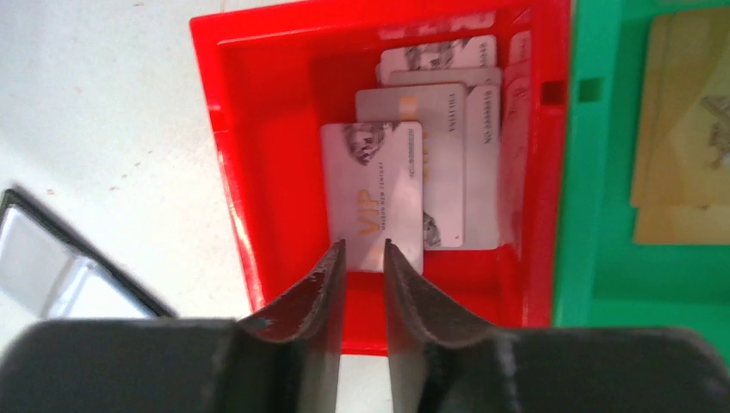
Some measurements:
the red bin at (x=258, y=171) less than 4cm from the end effector fingertips
Return a boolean.
false

How far must I push the gripper forward so the fingertips line up with the top card at (x=374, y=189)? Answer in cm. Roughly is fine.
5

What's the lateral misalignment of the green bin at (x=585, y=171) relative to the jaws? Answer in cm. Roughly is fine. Positive means left.
-7

